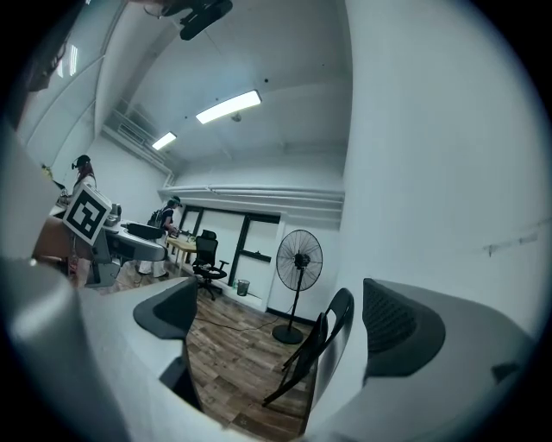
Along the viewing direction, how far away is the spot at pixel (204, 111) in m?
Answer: 1.55 metres.
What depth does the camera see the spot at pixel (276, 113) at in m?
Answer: 1.94 metres.
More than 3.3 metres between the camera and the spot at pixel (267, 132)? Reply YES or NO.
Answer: NO.
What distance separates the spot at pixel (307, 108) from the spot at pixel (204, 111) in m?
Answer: 1.64 metres.
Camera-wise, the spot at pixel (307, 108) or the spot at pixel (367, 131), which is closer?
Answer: The spot at pixel (367, 131).
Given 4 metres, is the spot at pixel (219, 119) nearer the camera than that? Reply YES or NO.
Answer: YES.
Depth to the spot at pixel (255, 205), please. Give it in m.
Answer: 2.68 metres.
